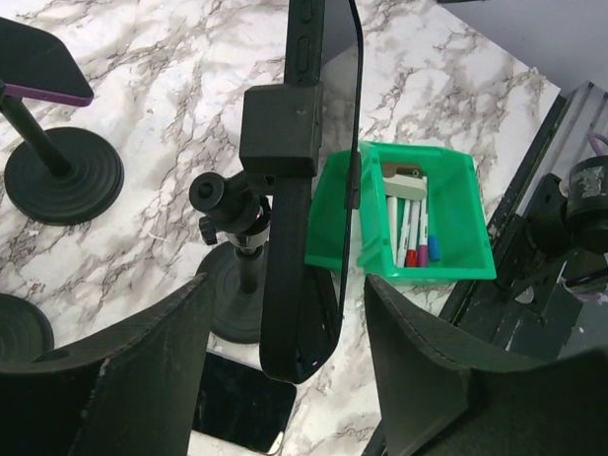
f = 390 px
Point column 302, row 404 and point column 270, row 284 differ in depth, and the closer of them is point column 270, row 284.
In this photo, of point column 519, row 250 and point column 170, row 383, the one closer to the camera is point column 170, row 383.
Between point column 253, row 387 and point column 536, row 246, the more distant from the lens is point column 536, row 246.
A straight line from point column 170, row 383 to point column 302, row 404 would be 31.9cm long.
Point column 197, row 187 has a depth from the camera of 17.8cm.
